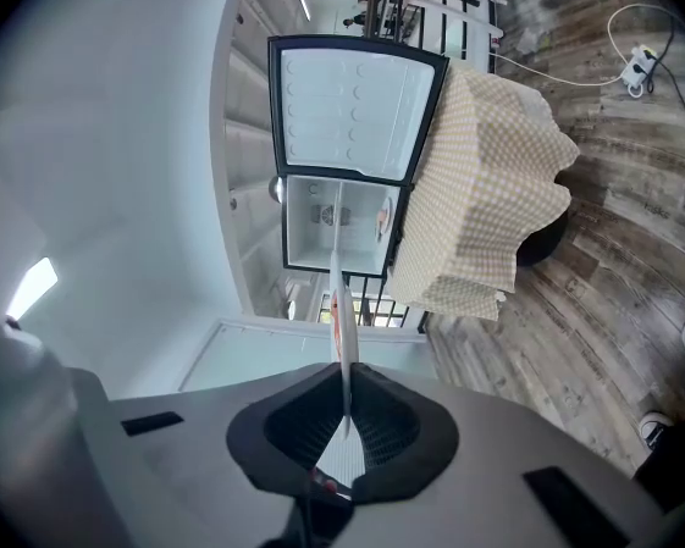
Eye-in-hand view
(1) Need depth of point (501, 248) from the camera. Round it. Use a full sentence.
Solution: The camera is separated from point (501, 248) by 15 inches.
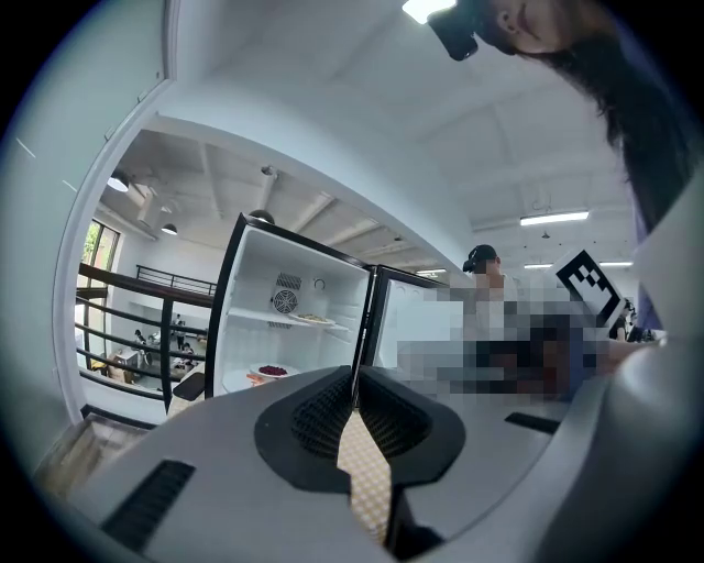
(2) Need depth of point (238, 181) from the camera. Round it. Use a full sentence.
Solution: The camera is separated from point (238, 181) by 118 inches.
